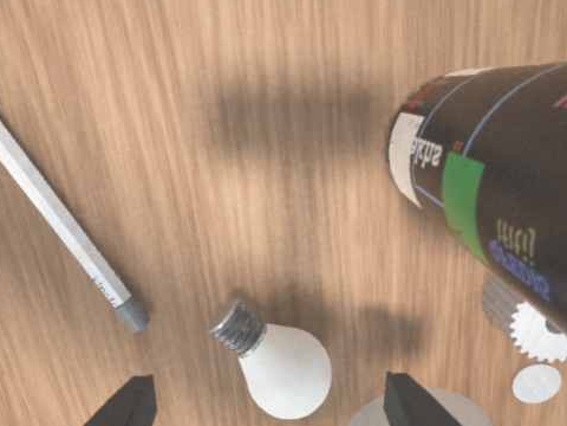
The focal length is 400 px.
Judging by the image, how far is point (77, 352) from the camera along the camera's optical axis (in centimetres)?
18.2

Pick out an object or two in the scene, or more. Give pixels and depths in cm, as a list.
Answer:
- pencil (30, 179): 14.8 cm
- coin (535, 382): 18.8 cm
- bulb (275, 361): 15.1 cm

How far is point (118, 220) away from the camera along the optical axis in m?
0.163

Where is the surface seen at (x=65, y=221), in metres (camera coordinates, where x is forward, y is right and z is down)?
(0.155, -0.087, 0.004)

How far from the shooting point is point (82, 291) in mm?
172

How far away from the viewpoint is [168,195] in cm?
16.0

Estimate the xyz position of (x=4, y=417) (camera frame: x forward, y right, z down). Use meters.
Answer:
(0.192, -0.139, 0.102)

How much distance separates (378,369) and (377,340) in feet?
0.053

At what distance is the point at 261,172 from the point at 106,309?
3.68 inches

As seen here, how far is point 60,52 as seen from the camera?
0.470ft

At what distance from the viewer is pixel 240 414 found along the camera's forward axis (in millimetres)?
194

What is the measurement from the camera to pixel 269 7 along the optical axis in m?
0.141

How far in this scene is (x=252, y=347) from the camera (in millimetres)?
153
